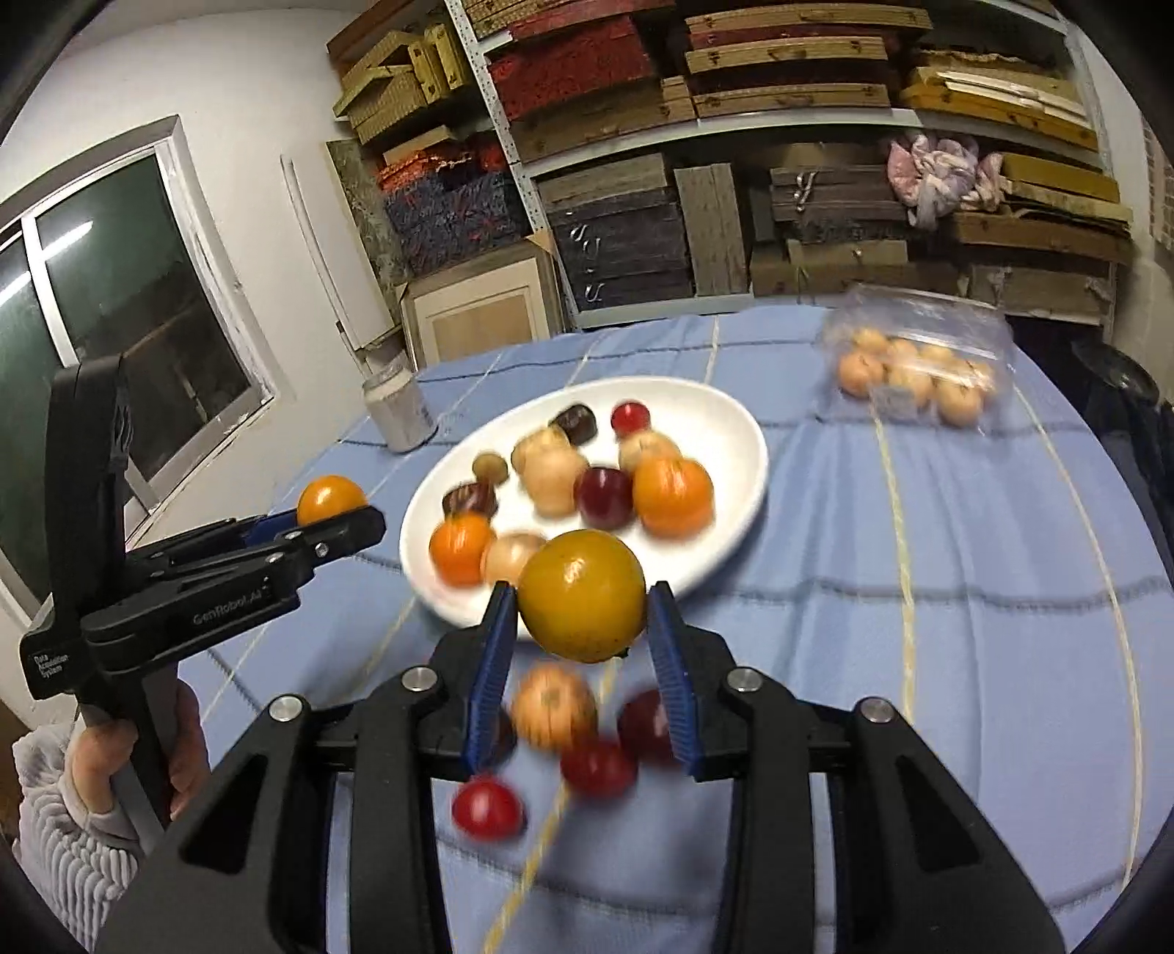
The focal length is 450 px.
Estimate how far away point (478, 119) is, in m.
1.349
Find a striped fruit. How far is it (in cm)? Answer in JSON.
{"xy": [555, 705], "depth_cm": 18.0}
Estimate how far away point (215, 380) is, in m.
1.078
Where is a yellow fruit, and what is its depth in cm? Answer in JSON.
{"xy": [582, 595], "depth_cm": 11.9}
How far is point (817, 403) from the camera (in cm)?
33.8
